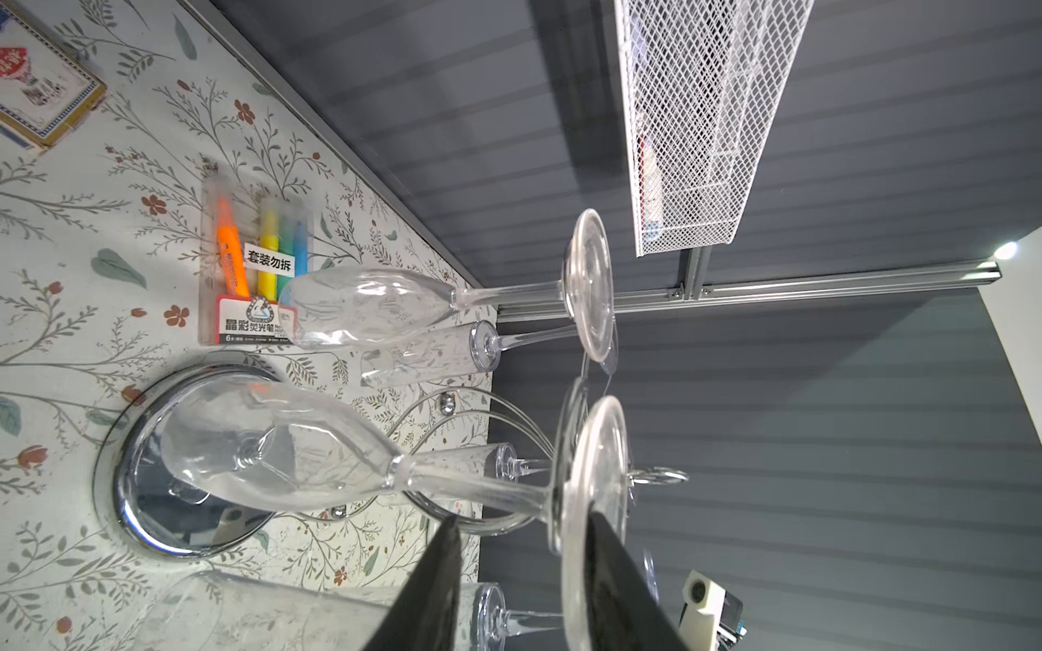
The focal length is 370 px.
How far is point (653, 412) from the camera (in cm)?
77.9
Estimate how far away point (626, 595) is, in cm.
6.5
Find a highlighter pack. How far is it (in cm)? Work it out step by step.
Position in the image: (255, 231)
Endpoints: (253, 343), (256, 198)
Apparent size = √((256 − 253)² + (343 − 198)²) = 145 px
Physical size ≈ 12.8 cm
Distance = focal length × physical size ÷ apparent size = 370 × 12.8 ÷ 145 = 32.7 cm
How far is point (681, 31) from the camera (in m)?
0.241
